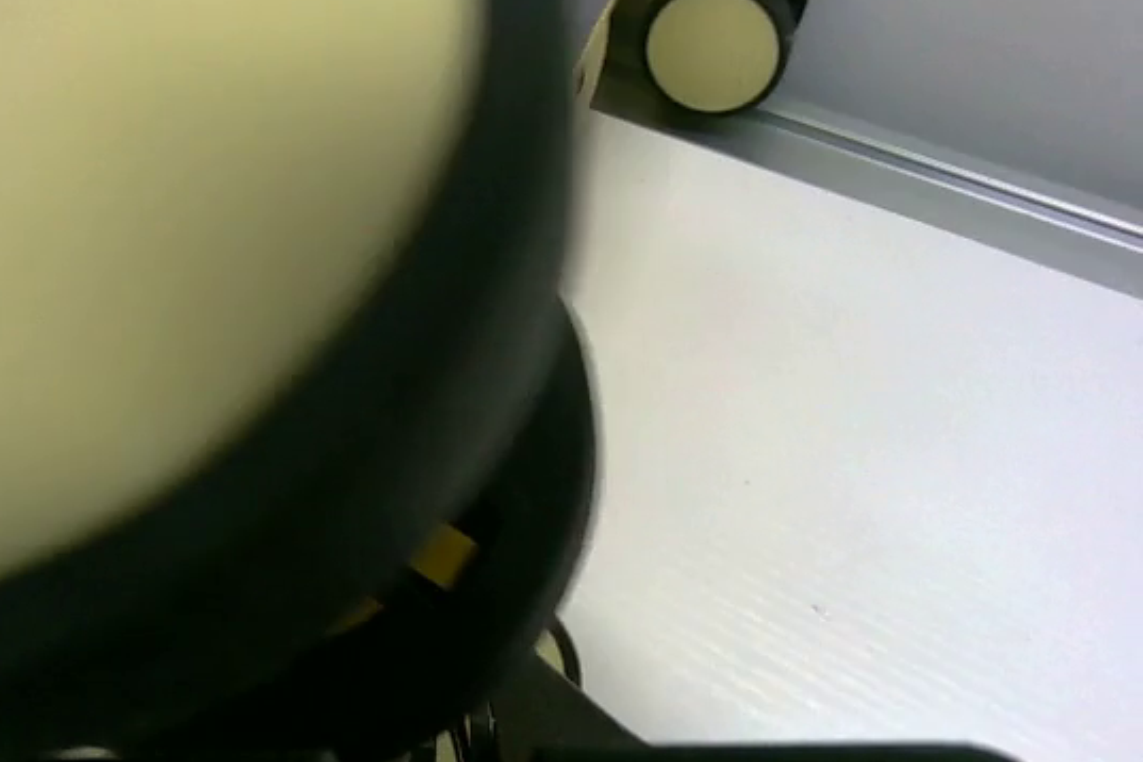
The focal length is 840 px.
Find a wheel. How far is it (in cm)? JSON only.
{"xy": [720, 20], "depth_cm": 30.4}
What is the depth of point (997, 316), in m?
0.26
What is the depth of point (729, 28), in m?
0.30
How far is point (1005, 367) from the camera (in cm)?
25.4
